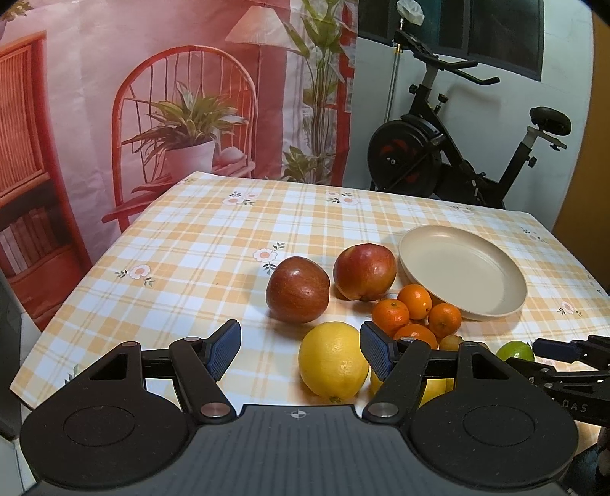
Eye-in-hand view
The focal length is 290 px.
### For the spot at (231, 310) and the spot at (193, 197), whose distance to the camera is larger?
spot at (193, 197)

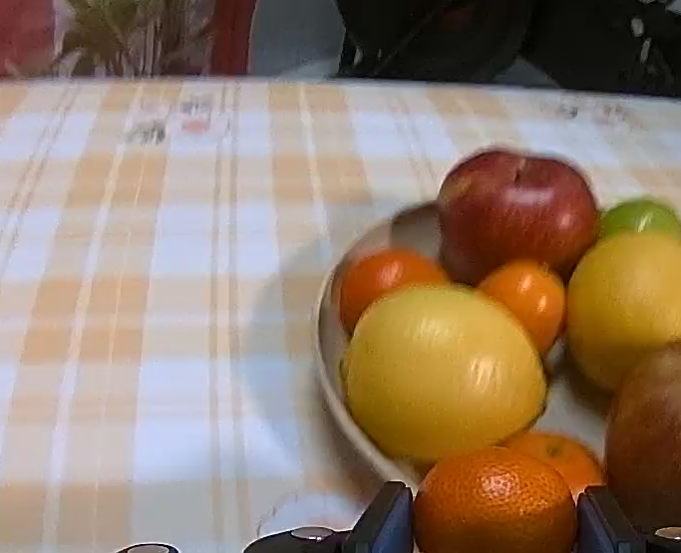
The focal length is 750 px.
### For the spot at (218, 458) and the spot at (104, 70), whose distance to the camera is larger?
spot at (104, 70)

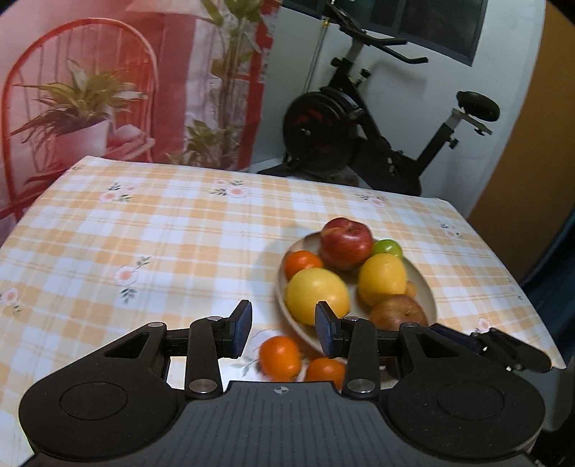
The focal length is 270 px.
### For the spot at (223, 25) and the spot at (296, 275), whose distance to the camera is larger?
spot at (223, 25)

